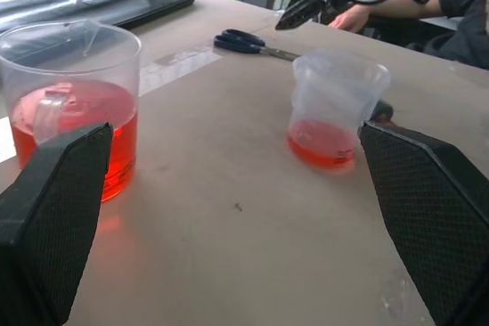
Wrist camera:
> Were the photo reflected across its vertical midline, where would the red liquid end up, right or left? Answer in JSON.
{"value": "left"}
> In a mirror-image copy of this picture, where would the scissors be relative to the red liquid: right or left? Answer in JSON.
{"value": "right"}
> Were the two exactly the same model, which would appear tinier in this gripper's view, the red liquid or the scissors? Answer in JSON.
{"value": "the scissors"}
> If the camera focused exactly on the scissors, would the red liquid be blurred because it lies behind the focus or in front of the focus? Answer in JSON.
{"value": "in front of the focus"}
